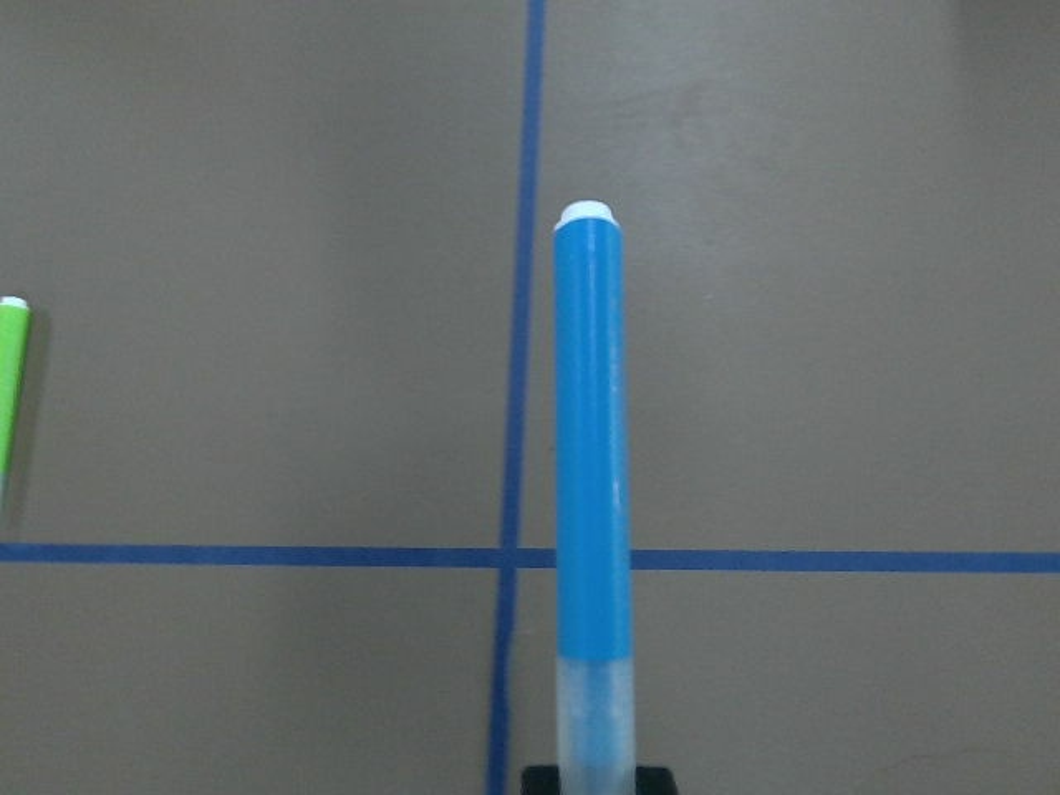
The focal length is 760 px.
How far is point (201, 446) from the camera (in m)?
0.415
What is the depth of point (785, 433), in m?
0.402
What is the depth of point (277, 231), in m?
0.430
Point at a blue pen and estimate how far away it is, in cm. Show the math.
Position in the image: (593, 666)
Edge pixels: (558, 498), (626, 497)
Size in the image = √((626 - 558)² + (498 - 497)²) = 68 px
True size ≈ 1.4 cm
Depth = focal length × true size / size in the image = 760 × 1.4 / 68 = 15.6 cm
